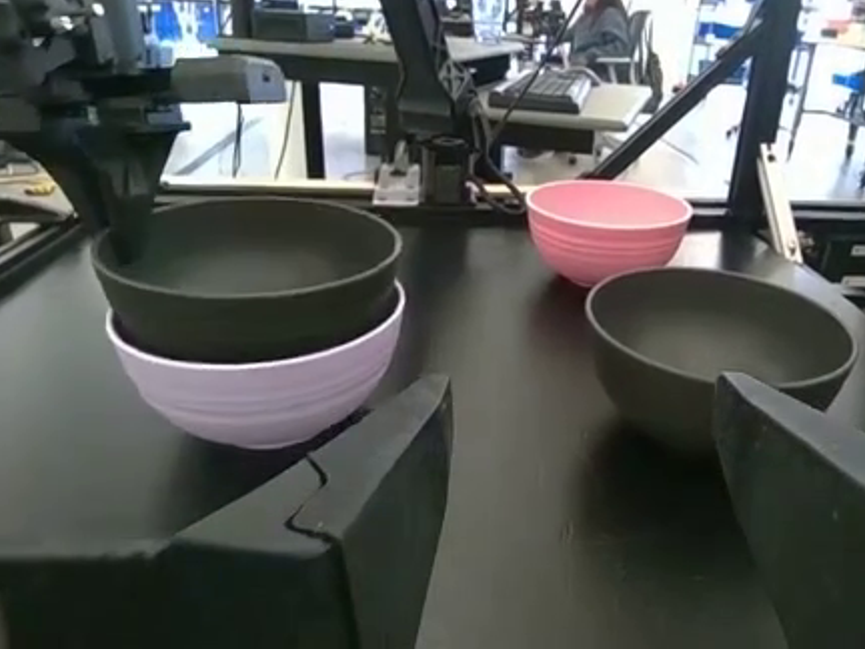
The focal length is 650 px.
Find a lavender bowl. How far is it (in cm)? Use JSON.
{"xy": [265, 383], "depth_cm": 30.2}
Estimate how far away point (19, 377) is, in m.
0.414
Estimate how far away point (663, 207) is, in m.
0.620
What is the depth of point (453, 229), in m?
0.731
